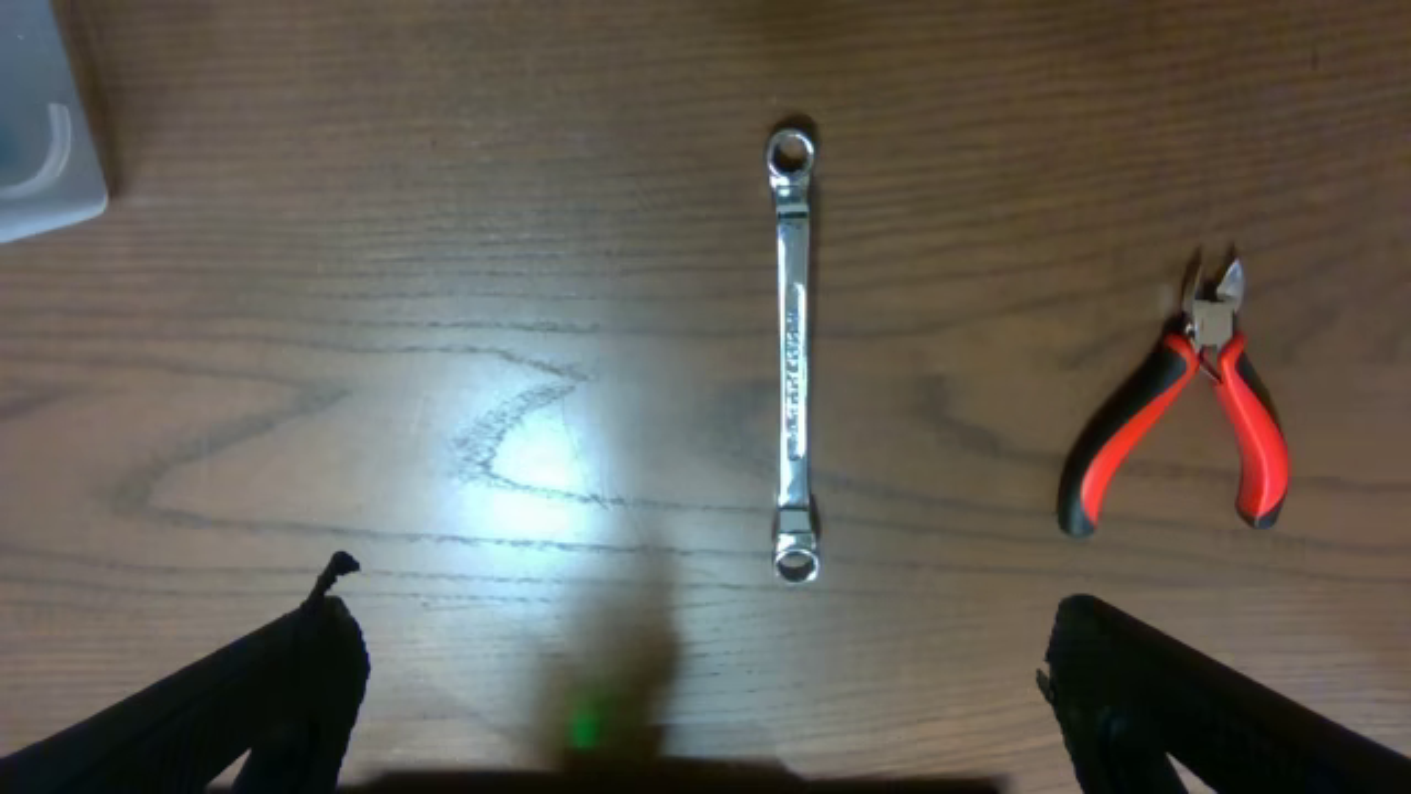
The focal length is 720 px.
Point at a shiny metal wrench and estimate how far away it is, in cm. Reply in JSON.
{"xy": [790, 153], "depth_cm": 23.0}
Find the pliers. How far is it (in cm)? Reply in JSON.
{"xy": [1202, 340], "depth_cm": 24.1}
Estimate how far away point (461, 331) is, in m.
0.254
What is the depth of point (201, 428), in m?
0.268
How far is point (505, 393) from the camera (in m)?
0.262
